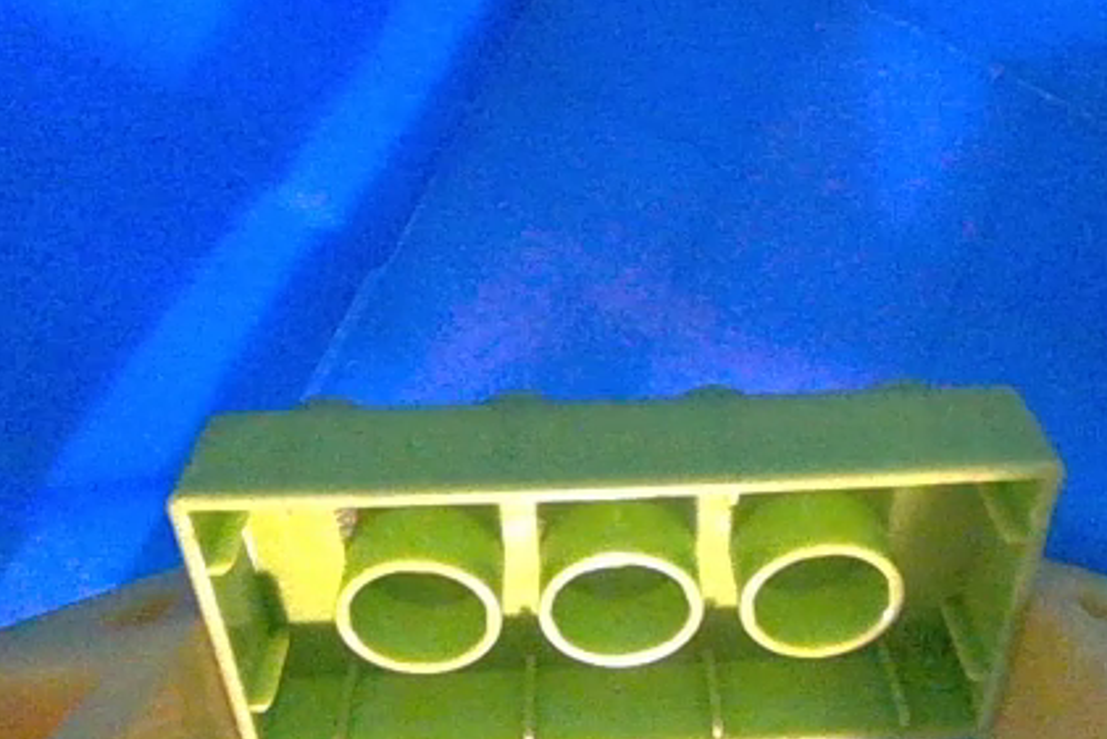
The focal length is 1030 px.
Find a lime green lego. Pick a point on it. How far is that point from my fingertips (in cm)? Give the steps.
Where the fingertips would meet: pixel (623, 614), depth ≈ 9.3 cm
Lime green lego: pixel (514, 577), depth ≈ 8.5 cm
Forward = object depth - fingertip depth = 8.5 - 9.3 = -0.8 cm
Right of the fingertips ≈ -0.9 cm
Down from the fingertips ≈ -0.6 cm
Straight-line distance = √(forward² + right² + down²) = √((-0.8)² + (-0.9)² + (-0.6)²) = 1.3 cm
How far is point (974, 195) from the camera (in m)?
0.16
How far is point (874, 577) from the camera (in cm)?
8.3
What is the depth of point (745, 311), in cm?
16.1
